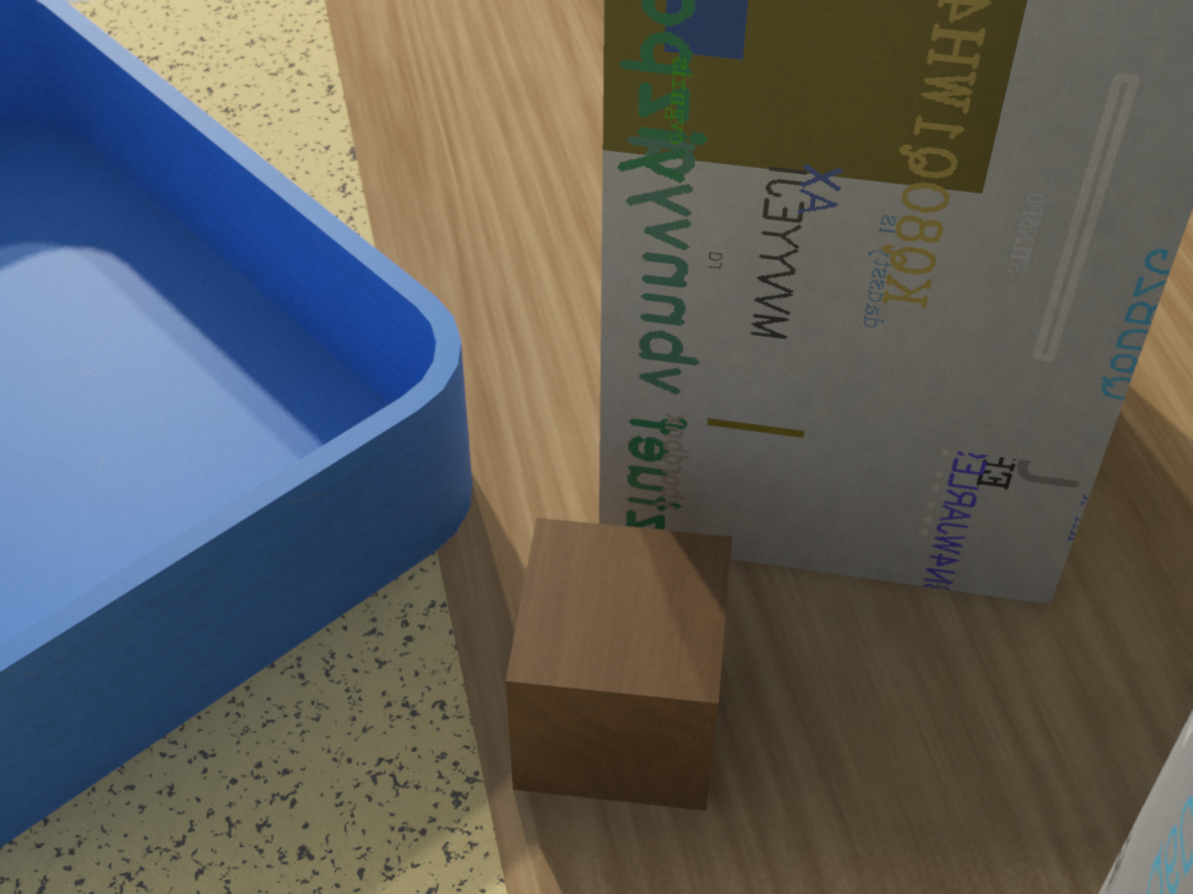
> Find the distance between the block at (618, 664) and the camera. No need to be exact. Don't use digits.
Twenty-two centimetres.
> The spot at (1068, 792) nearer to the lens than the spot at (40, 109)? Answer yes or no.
Yes.
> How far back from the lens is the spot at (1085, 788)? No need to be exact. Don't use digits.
Twenty-four centimetres.
